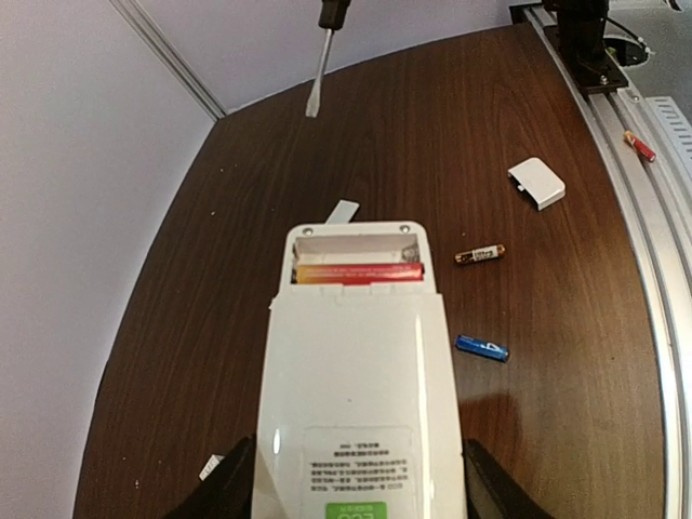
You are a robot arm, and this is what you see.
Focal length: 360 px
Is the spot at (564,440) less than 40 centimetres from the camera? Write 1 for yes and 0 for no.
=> 1
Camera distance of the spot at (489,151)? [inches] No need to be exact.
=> 15
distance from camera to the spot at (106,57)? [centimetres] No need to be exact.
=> 53
